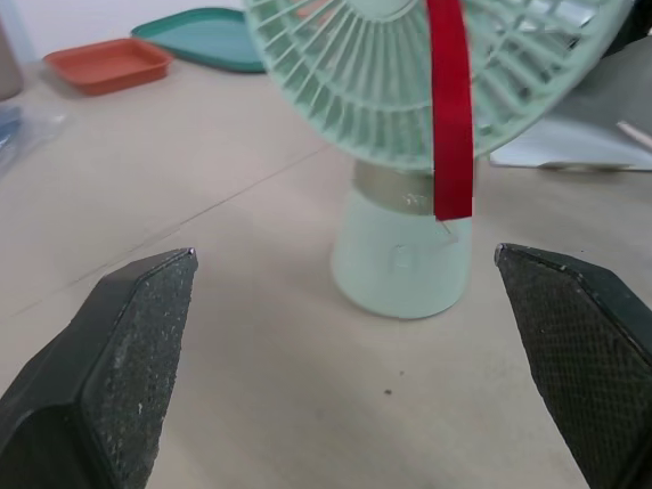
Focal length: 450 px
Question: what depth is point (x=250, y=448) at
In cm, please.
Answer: about 19 cm

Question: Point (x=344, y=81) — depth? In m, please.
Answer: about 0.19 m

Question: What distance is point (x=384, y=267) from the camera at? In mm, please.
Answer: about 236 mm

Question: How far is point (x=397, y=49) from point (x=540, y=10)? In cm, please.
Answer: about 5 cm

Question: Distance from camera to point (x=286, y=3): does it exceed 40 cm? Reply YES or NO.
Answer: NO

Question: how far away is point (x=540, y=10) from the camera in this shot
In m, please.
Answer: about 0.14 m

